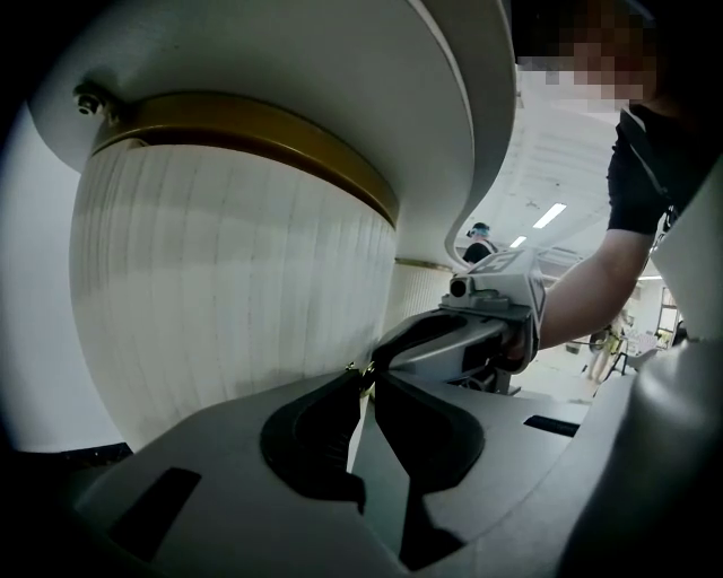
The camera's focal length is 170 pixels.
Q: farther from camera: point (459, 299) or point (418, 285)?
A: point (418, 285)
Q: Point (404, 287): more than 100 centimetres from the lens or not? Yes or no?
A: no
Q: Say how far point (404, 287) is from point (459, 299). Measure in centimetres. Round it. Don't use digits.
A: fifty-three centimetres
